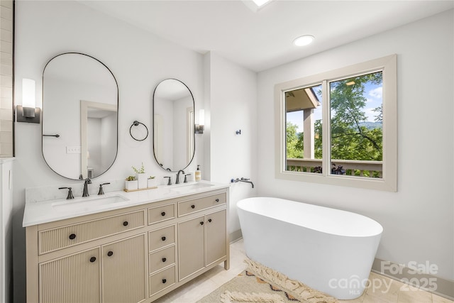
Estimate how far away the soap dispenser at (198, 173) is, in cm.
260.2
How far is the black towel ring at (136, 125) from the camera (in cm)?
217.6
